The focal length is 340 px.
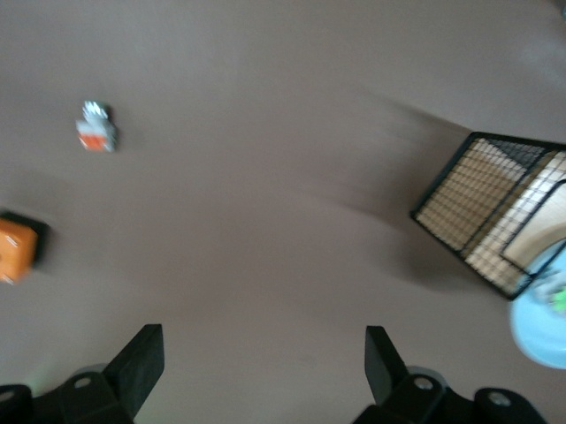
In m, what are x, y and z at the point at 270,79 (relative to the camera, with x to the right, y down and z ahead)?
(-0.022, -0.191, 0.480)

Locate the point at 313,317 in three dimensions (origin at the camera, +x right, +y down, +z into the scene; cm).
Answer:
(4.9, 18.0, 60.5)

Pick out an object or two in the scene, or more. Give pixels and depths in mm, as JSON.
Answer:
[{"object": "orange box", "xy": [16, 250], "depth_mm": 487}]

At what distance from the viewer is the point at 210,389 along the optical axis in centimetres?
65.2

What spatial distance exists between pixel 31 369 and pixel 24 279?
190 millimetres

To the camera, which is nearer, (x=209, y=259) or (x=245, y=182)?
(x=245, y=182)

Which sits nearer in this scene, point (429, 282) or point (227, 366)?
point (429, 282)

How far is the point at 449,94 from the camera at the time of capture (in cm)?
49.2

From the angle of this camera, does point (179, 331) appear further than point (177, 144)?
Yes

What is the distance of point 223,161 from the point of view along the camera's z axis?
514 mm

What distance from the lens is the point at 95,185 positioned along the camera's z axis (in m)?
0.522

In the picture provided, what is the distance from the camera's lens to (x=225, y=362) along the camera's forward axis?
63.2 cm

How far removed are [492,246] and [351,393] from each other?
1.429ft

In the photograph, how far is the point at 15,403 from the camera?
0.311 feet

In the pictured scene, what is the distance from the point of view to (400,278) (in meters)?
0.584

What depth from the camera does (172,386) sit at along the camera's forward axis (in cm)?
64.8

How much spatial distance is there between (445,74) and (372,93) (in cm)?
10.5

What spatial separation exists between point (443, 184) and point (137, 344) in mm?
497
